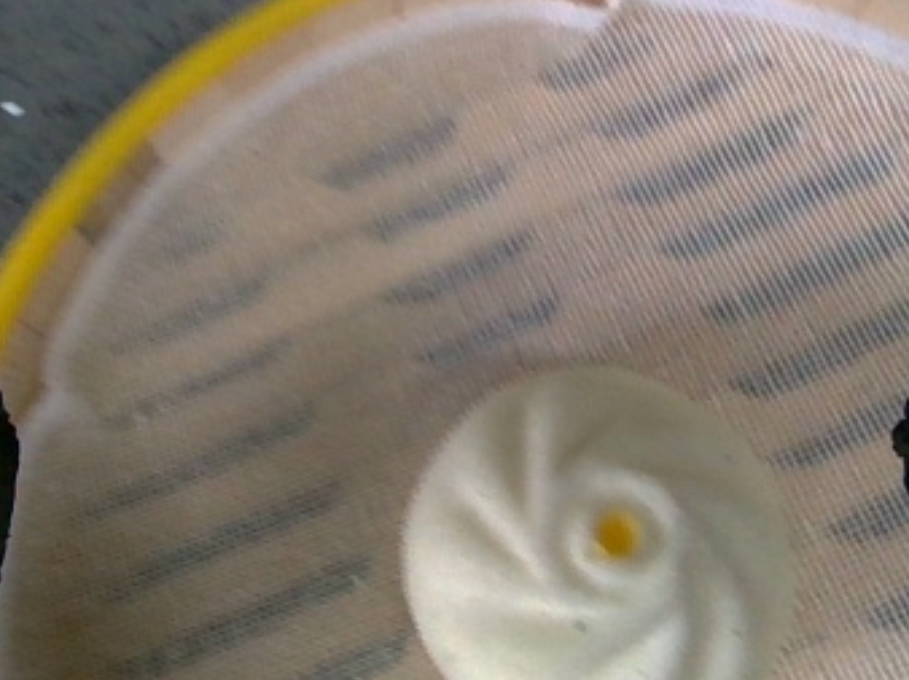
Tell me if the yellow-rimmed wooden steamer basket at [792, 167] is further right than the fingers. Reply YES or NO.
YES
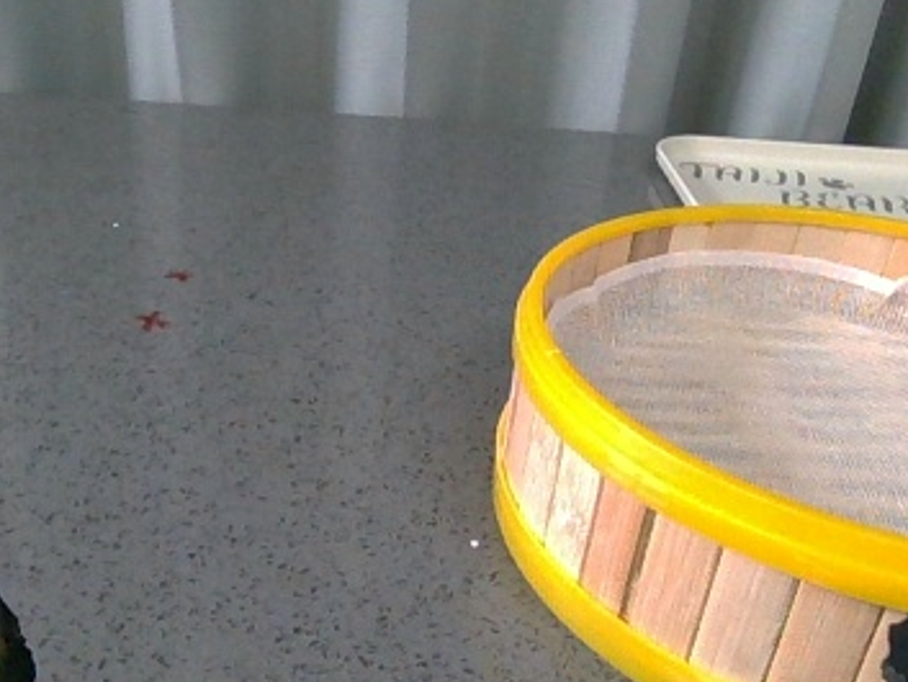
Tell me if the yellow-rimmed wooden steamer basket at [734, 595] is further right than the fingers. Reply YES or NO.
YES
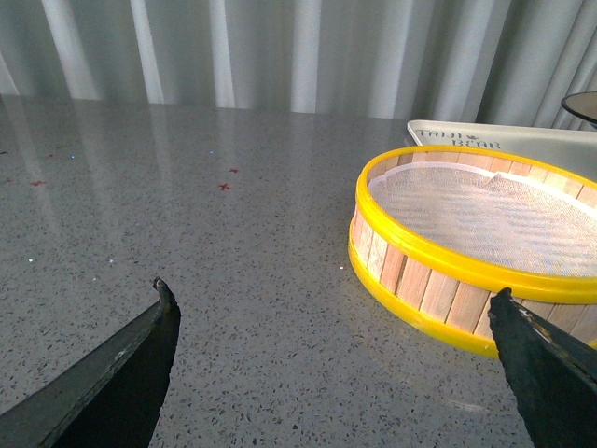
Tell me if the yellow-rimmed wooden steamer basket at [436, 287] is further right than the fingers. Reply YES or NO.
YES
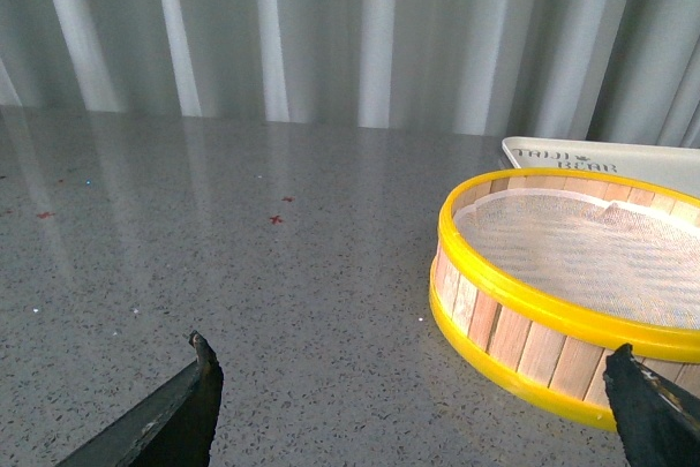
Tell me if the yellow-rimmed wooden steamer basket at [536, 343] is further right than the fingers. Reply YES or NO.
YES
